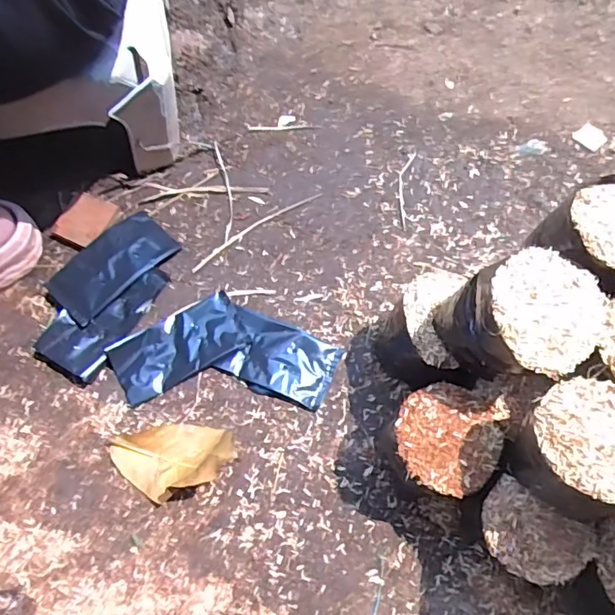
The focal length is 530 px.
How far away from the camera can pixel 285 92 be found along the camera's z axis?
0.711m

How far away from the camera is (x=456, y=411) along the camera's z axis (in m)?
0.471

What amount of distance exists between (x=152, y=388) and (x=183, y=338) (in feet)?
0.213

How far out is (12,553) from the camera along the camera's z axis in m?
0.540

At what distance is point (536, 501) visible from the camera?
45.6 cm

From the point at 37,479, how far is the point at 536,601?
1.730 feet

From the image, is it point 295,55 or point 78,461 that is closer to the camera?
point 78,461

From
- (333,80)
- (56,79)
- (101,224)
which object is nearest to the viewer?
(56,79)

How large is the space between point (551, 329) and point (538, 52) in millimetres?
512

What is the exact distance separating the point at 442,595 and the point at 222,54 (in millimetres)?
703

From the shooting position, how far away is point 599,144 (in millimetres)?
695

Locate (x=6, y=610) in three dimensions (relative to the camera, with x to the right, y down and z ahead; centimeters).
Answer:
(-29.9, 30.1, 52.1)

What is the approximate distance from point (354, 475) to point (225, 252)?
29.9cm

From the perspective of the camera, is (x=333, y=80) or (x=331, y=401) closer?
(x=331, y=401)

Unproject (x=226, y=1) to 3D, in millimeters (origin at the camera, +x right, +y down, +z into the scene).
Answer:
(-113, -425, 737)

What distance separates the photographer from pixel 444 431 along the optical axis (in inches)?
18.26

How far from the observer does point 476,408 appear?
0.473 metres

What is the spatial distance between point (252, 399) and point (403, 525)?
8.16 inches

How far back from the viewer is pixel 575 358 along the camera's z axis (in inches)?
15.88

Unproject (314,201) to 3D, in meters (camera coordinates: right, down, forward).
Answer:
(0.009, -0.133, 0.668)

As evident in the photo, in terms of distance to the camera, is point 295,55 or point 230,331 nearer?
point 230,331

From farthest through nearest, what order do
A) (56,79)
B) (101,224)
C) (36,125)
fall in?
(101,224)
(36,125)
(56,79)

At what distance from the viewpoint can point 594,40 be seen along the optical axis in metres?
0.743
